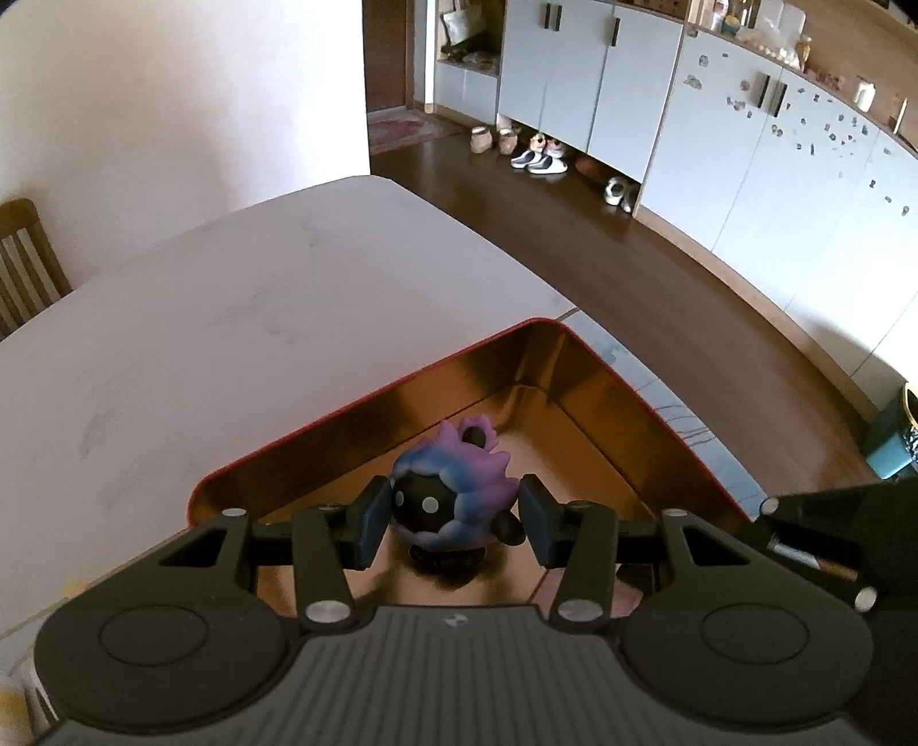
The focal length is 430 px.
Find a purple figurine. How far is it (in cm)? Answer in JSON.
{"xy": [454, 496], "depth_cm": 14.5}
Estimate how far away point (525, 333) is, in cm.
20.7
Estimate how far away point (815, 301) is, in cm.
121.0
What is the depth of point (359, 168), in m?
1.101
